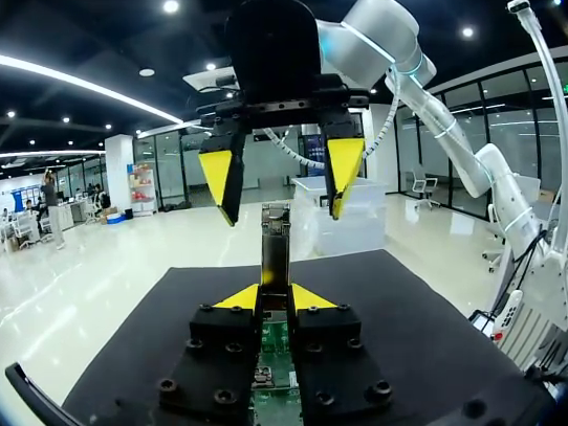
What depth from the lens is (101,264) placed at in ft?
7.520

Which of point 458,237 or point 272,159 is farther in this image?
point 272,159

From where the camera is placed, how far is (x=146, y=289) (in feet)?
6.021

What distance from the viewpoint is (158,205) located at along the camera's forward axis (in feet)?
17.800

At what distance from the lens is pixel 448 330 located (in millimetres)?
271

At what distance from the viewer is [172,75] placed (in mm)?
2670

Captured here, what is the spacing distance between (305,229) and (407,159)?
3.883 m

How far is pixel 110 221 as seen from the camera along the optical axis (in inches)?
177.39

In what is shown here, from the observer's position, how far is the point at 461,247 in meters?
2.066

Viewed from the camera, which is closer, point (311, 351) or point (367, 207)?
point (311, 351)

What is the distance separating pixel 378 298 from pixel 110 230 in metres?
5.495

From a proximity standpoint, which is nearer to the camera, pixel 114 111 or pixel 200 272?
pixel 200 272

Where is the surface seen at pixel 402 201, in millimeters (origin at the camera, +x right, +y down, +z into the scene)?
(2884, -254, 4800)

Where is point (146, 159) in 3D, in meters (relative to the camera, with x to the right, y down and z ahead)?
(-3.902, -1.476, 5.241)

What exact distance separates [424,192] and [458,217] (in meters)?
1.059

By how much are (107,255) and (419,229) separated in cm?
483.4

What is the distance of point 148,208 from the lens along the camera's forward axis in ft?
17.175
